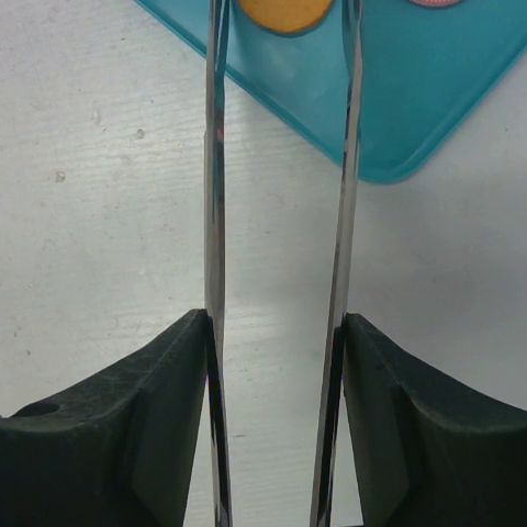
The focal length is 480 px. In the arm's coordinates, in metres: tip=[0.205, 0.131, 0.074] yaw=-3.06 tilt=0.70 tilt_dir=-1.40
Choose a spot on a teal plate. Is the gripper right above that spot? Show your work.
Teal plate: pixel (439, 52)
Going straight down, the gripper lands at: (287, 274)
Gap right in the picture ≈ 0.063 m
Gap up in the picture ≈ 0.095 m
Picture right, in the arm's axes = (cos(yaw), sin(yaw)) = (cos(-3.06), sin(-3.06)) = (-0.997, -0.082)
Picture up, in the arm's axes = (-sin(yaw), cos(yaw)) = (0.082, -0.997)
Move = gap right × picture right + gap up × picture up = 0.063 × (-0.997, -0.082) + 0.095 × (0.082, -0.997) = (-0.055, -0.100) m
Goal = tip + move = (0.205, 0.131) + (-0.055, -0.100) = (0.150, 0.031) m
Length of the move = √((-0.055)² + (-0.100)²) = 0.114 m
Lined up (within 0.02 m)? 0.114 ≥ 0.02, so no
